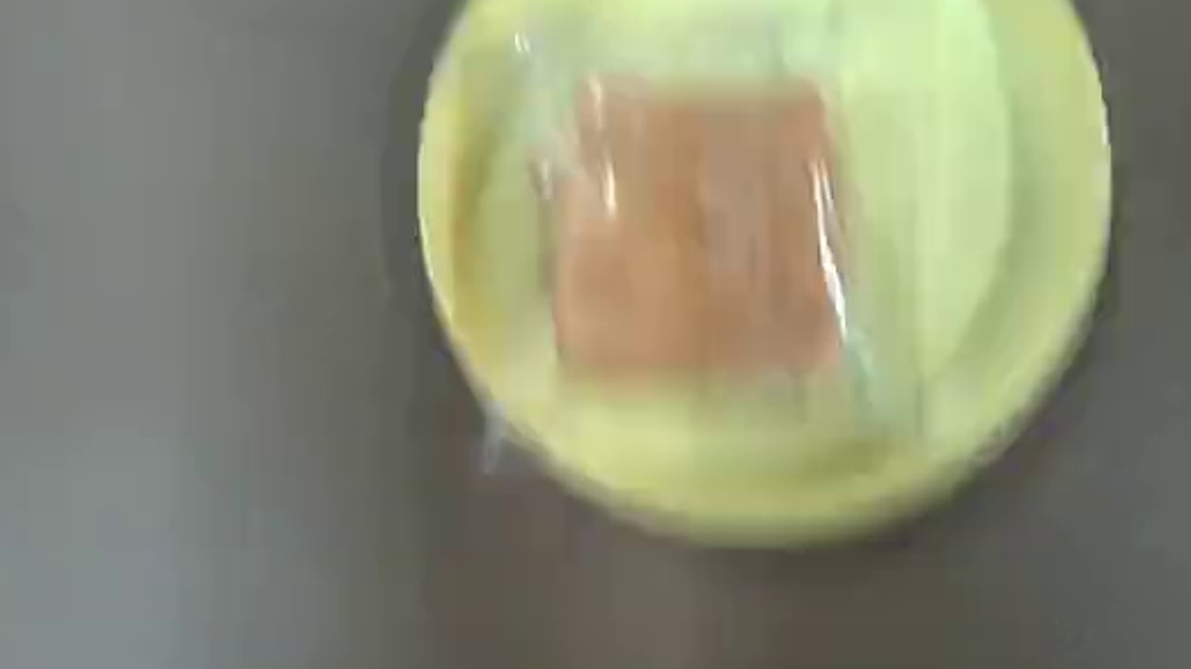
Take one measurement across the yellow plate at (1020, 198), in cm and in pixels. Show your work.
Real span ≈ 18.9 cm
Edges: (417, 198), (1109, 198)
Span in the image = 1109 - 417 = 692 px
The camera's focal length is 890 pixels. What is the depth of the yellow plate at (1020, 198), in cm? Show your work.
Distance = focal length · real span / span in the image = 890 · 18.9 / 692 = 24.3 cm
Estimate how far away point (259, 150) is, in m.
0.27
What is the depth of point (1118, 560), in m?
0.25
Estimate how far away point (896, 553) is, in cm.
25.8
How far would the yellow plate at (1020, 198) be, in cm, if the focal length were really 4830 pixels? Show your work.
Distance = focal length · real span / span in the image = 4830 · 18.9 / 692 = 131.9 cm
